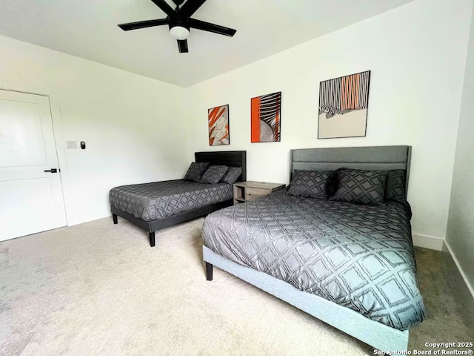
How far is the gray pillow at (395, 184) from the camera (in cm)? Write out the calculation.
Edge pixels: (397, 169), (397, 202)
Actual size ≈ 36.3 cm
Size in pixels = 202 - 169 = 33 px
Focal length ≈ 190 px
Depth = focal length * actual size / size in pixels = 190 * 36.3 / 33 = 209.0 cm
